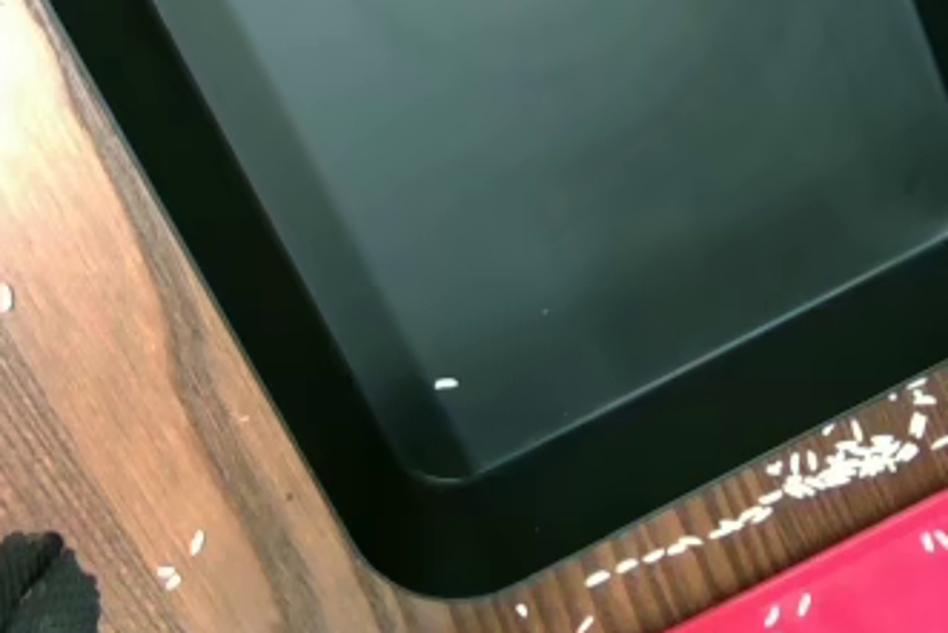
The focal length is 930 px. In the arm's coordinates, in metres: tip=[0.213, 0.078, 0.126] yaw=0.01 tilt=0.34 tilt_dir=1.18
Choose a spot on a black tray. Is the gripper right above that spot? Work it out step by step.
Black tray: pixel (571, 27)
Spot straight below the gripper: (454, 313)
Offset right in the image ≈ 0.028 m
Offset up in the image ≈ 0.069 m
Image right, in the arm's axes = (cos(yaw), sin(yaw)) = (cos(0.01), sin(0.01)) = (1.000, 0.010)
Image up, in the arm's axes = (-sin(yaw), cos(yaw)) = (-0.010, 1.000)
Move = offset right × image right + offset up × image up = 0.028 × (1.000, 0.010) + 0.069 × (-0.010, 1.000) = (0.027, 0.069) m
Target = tip + move = (0.213, 0.078) + (0.027, 0.069) = (0.240, 0.147) m
Length of the move = √(0.027² + 0.069²) = 0.074 m
Lined up (within 0.02 m)? 0.074 ≥ 0.02, so no
